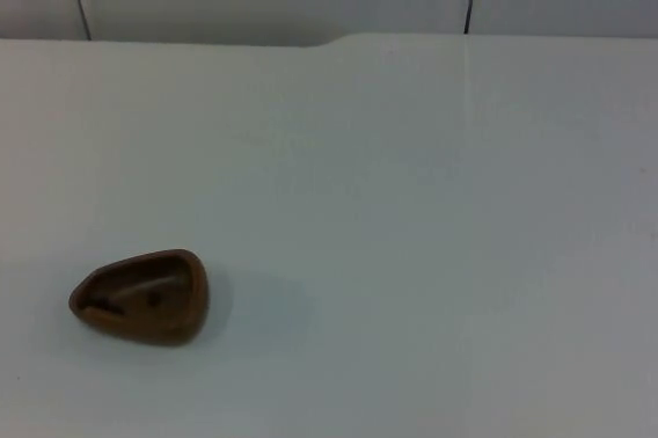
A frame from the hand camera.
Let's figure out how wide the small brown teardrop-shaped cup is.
Around 6.2 cm across.
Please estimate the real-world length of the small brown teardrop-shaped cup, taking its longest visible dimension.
Around 9.7 cm long.
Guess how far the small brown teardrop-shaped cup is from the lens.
That's 49.9 cm.
